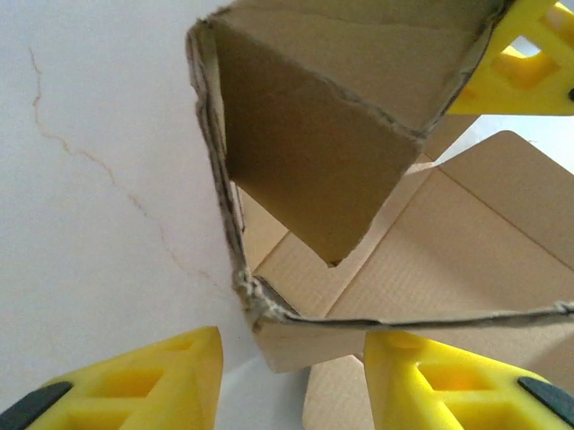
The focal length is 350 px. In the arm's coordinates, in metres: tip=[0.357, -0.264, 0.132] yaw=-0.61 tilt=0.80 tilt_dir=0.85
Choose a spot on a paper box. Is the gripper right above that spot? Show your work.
Paper box: pixel (324, 94)
Where the gripper would land: (271, 344)
Offset right in the image: about 0.000 m
Offset up in the image: about 0.040 m
Image right, in the arm's axes = (cos(yaw), sin(yaw)) = (cos(-0.61), sin(-0.61)) = (0.820, -0.573)
Image up, in the arm's axes = (-sin(yaw), cos(yaw)) = (0.573, 0.820)
Move = offset right * image right + offset up * image up = 0.000 * (0.820, -0.573) + 0.040 * (0.573, 0.820) = (0.023, 0.033) m
Target = tip + move = (0.357, -0.264) + (0.023, 0.033) = (0.380, -0.231) m
Length of the move = sqrt(0.023^2 + 0.033^2) = 0.040 m
Lined up (within 0.02 m)? 0.040 >= 0.02, so no
